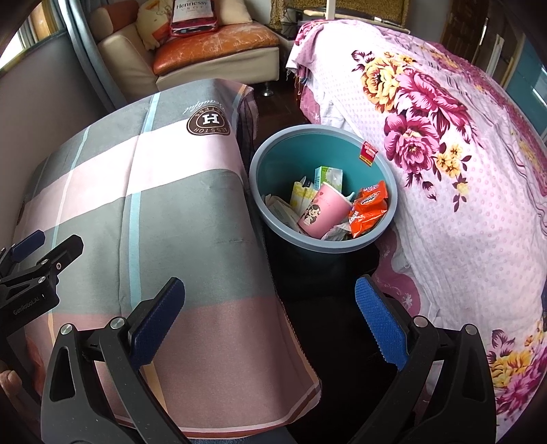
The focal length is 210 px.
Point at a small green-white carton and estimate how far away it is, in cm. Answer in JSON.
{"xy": [328, 176], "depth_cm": 39.4}
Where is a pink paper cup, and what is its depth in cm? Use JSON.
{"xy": [321, 212], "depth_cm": 33.6}
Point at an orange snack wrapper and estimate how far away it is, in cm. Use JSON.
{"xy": [368, 208], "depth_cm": 29.1}
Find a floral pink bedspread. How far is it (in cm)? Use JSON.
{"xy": [444, 153], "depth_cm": 22.3}
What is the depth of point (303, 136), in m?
0.36
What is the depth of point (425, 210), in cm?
28.4
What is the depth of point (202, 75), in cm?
81.4
